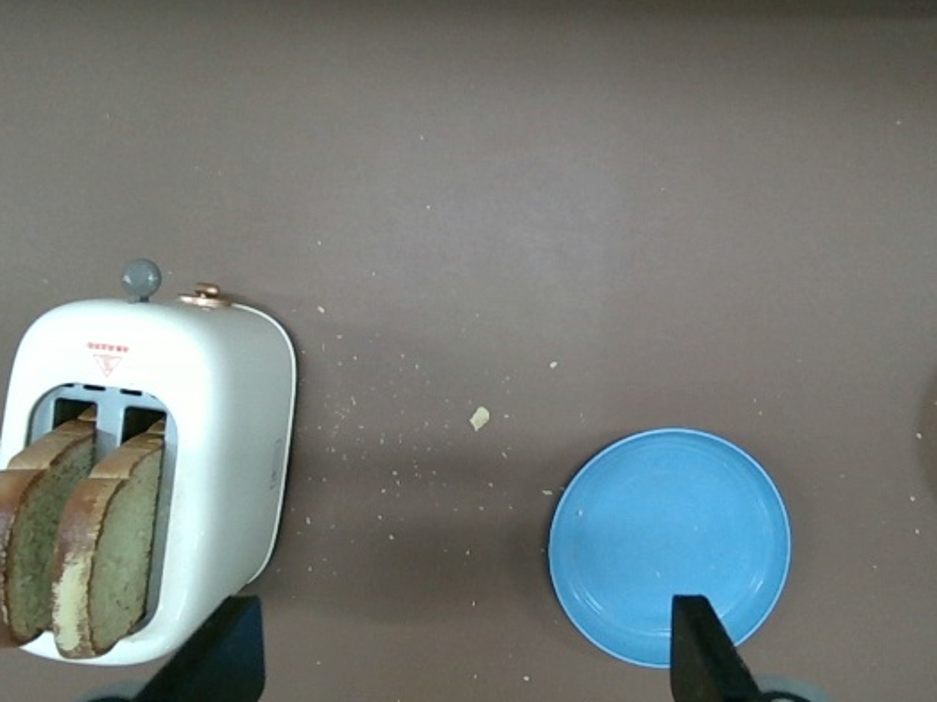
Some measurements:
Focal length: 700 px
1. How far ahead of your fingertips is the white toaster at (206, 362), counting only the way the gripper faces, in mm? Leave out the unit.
254
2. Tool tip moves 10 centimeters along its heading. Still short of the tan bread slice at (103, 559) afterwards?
Yes
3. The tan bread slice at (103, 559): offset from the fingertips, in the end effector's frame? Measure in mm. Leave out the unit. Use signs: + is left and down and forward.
201, 63, 184
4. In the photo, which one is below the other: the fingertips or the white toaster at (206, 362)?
The fingertips
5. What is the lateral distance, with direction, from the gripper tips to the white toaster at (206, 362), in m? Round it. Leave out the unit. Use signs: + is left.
0.17
